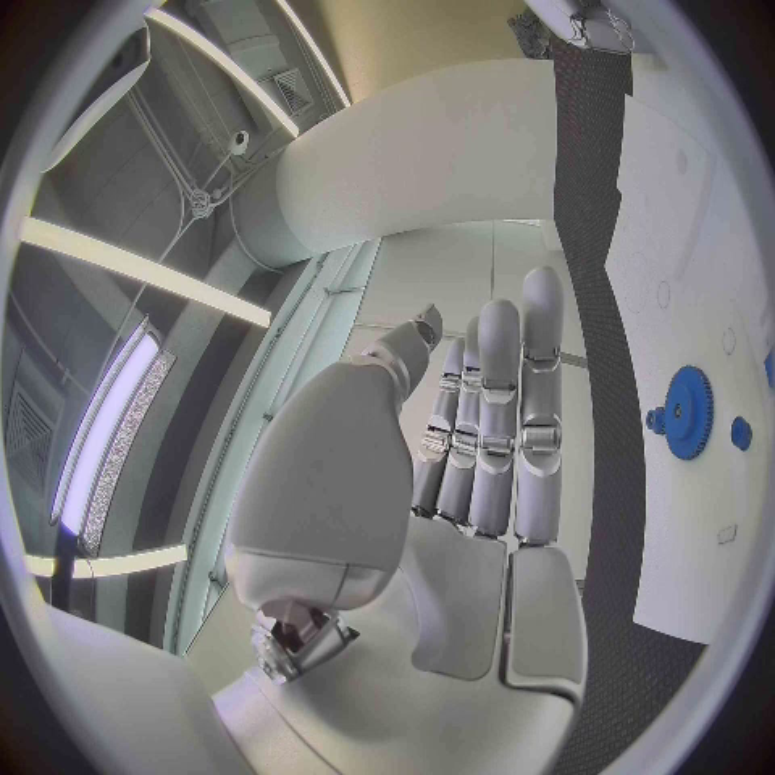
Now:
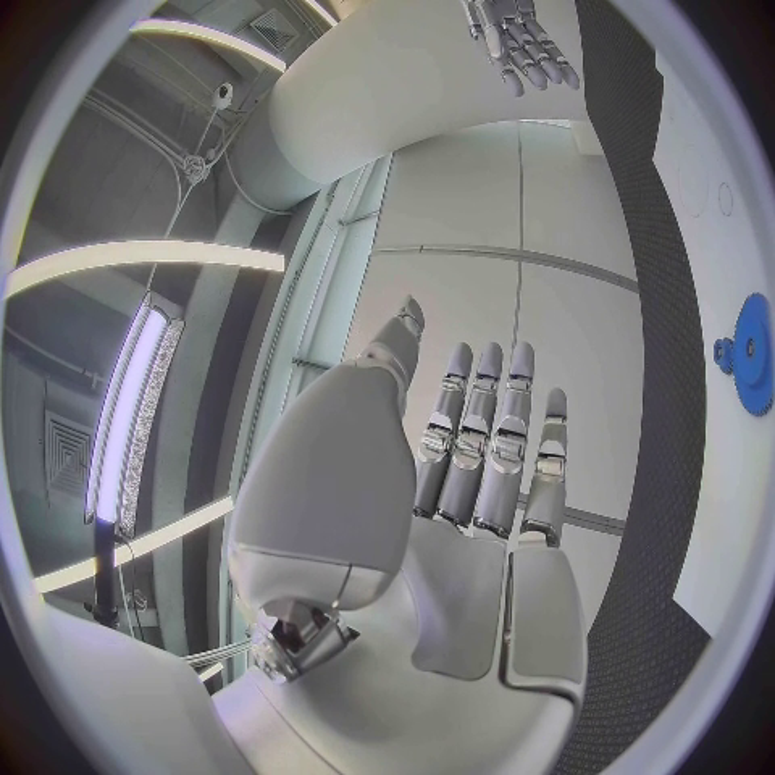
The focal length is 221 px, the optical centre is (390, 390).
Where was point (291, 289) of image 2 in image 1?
[272, 345]
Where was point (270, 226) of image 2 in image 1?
[259, 281]
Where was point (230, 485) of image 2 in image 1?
[184, 531]
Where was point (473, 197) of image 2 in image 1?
[450, 285]
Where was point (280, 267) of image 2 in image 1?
[264, 321]
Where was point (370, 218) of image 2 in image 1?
[355, 292]
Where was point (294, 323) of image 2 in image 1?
[270, 380]
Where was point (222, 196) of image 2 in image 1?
[219, 239]
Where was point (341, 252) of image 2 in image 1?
[323, 320]
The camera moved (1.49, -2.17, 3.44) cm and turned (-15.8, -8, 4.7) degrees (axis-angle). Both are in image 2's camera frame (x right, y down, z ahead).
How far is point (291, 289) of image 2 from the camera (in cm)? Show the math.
Match in image 1: (272, 345)
Lens distortion: too large to triangulate
Estimated depth ≈ 167.3 cm
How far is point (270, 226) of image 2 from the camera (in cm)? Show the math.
Match in image 1: (259, 281)
Lens distortion: too large to triangulate
Estimated depth ≈ 171.9 cm
